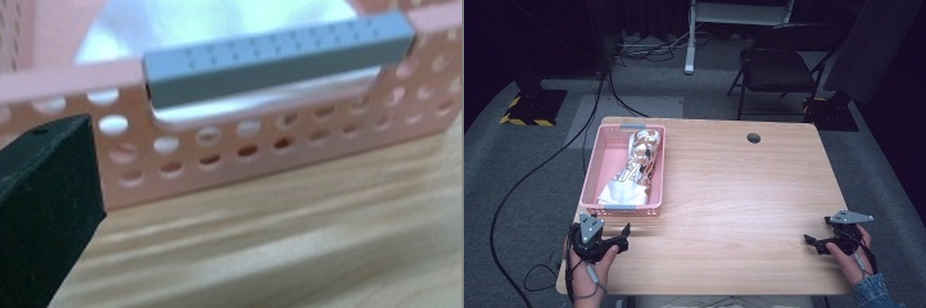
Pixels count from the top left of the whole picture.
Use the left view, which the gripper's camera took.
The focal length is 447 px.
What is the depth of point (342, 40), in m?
0.127
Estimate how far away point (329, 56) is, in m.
0.127
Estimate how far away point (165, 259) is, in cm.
17.0
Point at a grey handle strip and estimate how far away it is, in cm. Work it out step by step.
Pixel: (280, 58)
Endpoints: (146, 82), (413, 37)
Size in the image = sqrt((413 - 146)^2 + (82 - 37)^2) = 271 px
Actual size: about 7.8 cm
Distance = focal length * actual size / size in the image = 447 * 7.8 / 271 = 12.9 cm
